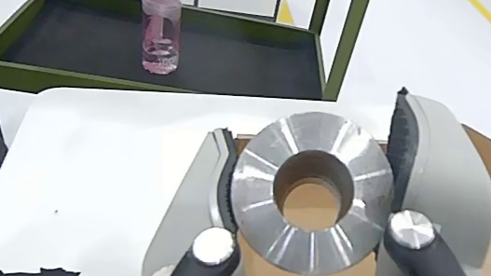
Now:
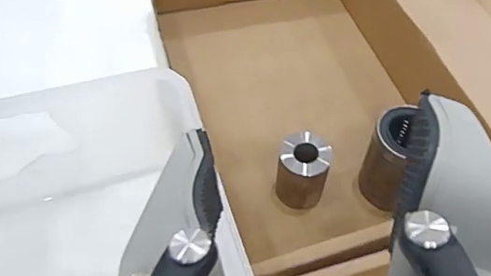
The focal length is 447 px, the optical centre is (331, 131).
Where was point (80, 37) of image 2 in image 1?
[167, 189]
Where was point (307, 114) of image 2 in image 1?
out of view
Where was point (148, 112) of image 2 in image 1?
out of view
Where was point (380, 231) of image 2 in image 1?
out of view
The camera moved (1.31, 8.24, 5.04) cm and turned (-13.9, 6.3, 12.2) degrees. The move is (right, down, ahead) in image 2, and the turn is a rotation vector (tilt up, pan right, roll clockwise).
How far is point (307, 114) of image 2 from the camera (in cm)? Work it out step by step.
In image 1: out of view, so can't triangulate
Estimated depth: about 40.9 cm
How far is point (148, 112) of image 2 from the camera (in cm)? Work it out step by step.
In image 1: out of view, so can't triangulate
Estimated depth: about 30.8 cm
